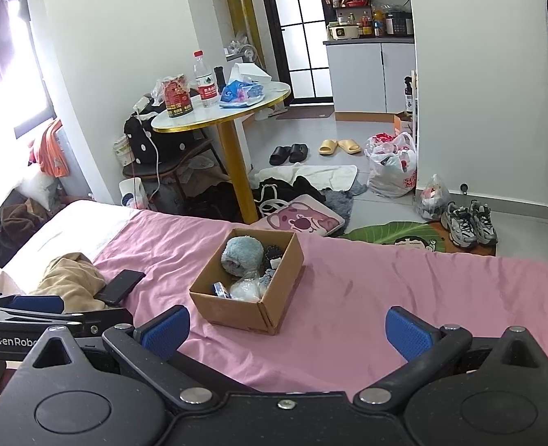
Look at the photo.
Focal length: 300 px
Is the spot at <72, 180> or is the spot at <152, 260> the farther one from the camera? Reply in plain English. The spot at <72, 180> lies farther out.
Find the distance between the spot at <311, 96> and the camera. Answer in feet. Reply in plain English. Maybe 10.3 feet.
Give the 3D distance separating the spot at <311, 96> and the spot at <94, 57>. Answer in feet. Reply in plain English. roughly 7.8 feet
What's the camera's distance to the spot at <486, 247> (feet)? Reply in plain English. Approximately 3.7 feet.
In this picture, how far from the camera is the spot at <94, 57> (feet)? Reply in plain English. 4.2 feet or so.
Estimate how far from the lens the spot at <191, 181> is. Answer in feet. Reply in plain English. I'd say 6.0 feet.
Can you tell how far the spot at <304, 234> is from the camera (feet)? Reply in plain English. Looks like 2.4 feet.
